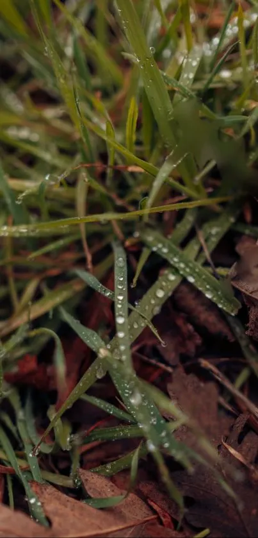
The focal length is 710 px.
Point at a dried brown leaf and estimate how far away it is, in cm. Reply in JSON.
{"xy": [201, 311], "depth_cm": 33.2}
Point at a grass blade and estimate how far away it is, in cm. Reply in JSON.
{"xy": [191, 272], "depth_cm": 33.2}
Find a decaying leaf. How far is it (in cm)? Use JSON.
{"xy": [198, 406], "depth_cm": 31.5}
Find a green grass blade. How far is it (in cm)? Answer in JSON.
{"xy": [122, 306], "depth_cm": 31.6}
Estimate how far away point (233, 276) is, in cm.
32.5
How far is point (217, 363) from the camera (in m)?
0.331
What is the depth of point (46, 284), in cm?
37.0
